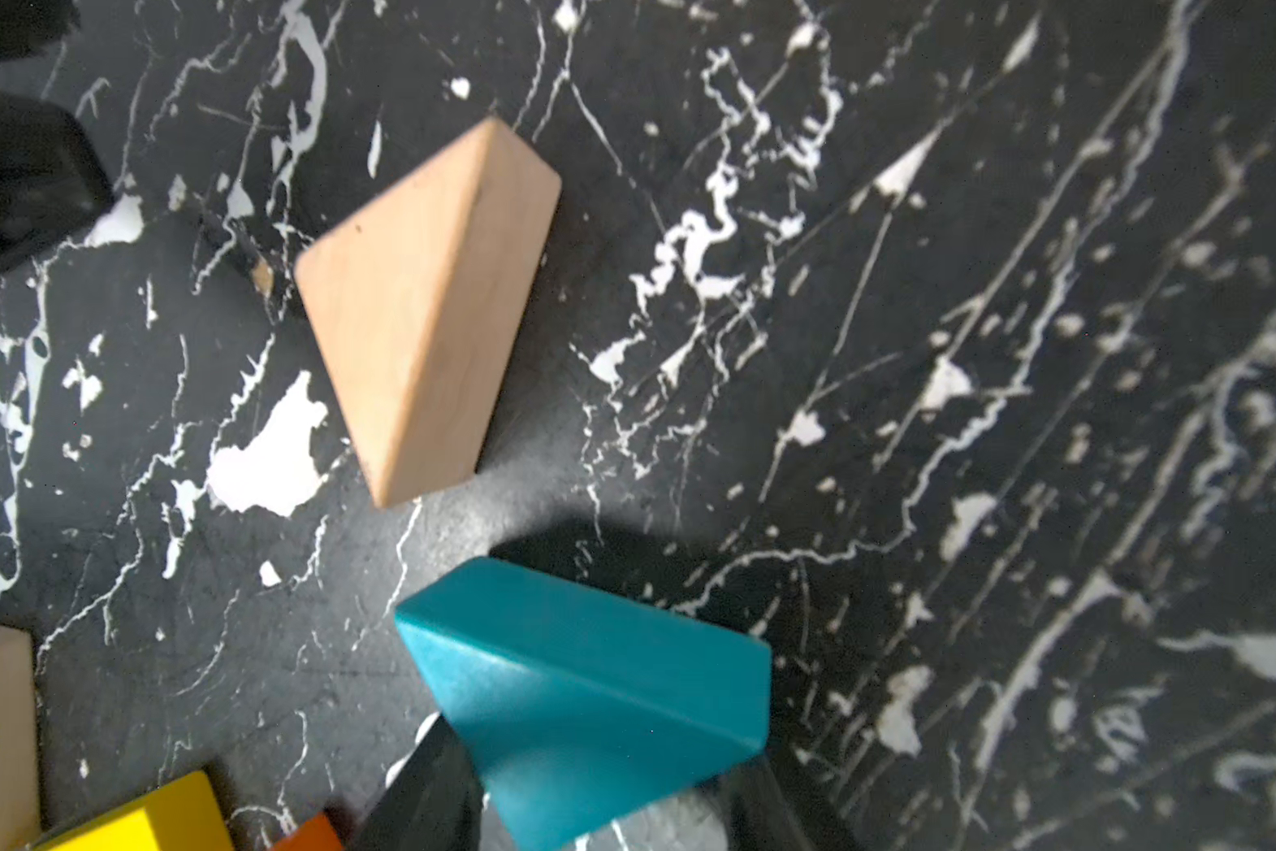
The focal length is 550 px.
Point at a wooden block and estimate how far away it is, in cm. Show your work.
Pixel: (413, 284)
Opposite edges: (358, 455), (455, 140)
Size in the image = √((455 - 358)² + (455 - 140)²) = 330 px
True size ≈ 4.7 cm
Distance from the camera = focal length · true size / size in the image = 550 · 4.7 / 330 = 7.8 cm
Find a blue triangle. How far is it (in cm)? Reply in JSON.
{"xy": [603, 700], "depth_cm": 7.5}
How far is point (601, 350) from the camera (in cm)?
10.4
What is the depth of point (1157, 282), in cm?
7.9
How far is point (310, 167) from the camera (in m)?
0.123
